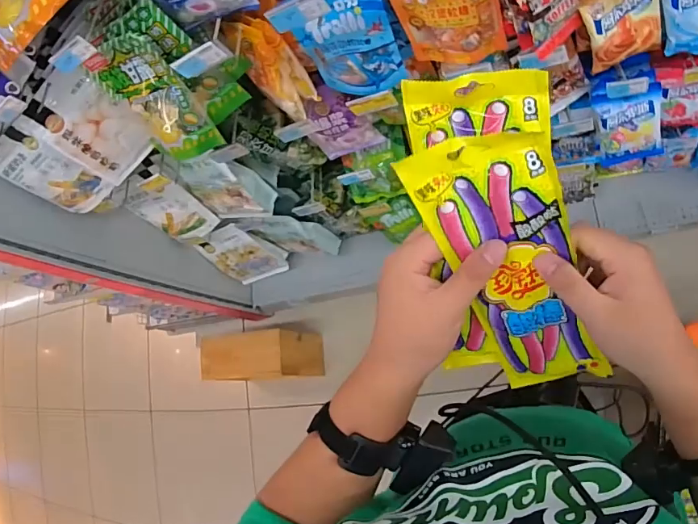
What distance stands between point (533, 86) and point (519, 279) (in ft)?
0.444

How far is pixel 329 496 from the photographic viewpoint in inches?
14.69

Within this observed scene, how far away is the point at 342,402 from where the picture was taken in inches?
14.60

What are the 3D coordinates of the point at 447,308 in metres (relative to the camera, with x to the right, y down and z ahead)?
(0.068, 0.032, 0.336)

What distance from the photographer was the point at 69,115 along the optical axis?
2.631ft

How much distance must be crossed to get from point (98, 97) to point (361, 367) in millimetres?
743

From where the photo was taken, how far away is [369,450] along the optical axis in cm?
37.0

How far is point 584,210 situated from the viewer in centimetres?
125.9

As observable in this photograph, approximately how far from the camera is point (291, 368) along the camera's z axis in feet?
5.135

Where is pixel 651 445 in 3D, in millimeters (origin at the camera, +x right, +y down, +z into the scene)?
(244, 148, 326)

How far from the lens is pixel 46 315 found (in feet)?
8.425

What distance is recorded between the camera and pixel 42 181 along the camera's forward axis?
3.044ft

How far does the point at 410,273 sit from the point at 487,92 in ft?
0.447

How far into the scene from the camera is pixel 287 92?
0.820 m

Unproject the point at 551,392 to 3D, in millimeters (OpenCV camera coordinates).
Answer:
(248, 160, 558)
